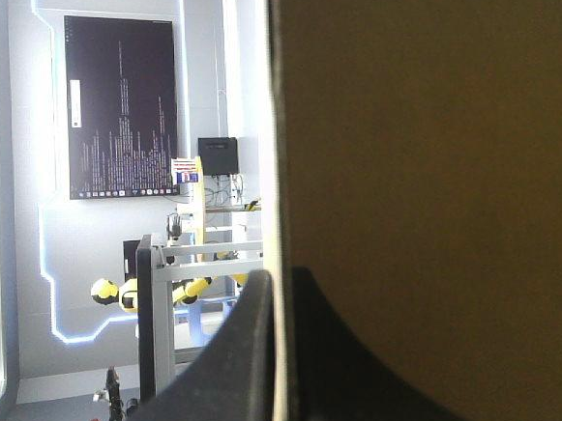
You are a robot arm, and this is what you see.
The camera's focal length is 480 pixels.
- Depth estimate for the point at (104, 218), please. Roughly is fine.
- I'd estimate 16 feet.
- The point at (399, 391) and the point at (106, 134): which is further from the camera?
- The point at (106, 134), I'd say.
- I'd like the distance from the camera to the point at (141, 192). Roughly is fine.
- Maybe 16 feet.
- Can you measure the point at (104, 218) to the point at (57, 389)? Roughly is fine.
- Close to 5 feet.
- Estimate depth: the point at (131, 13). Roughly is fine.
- About 15 feet from the camera.
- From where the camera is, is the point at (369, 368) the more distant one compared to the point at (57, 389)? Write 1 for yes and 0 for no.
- 0
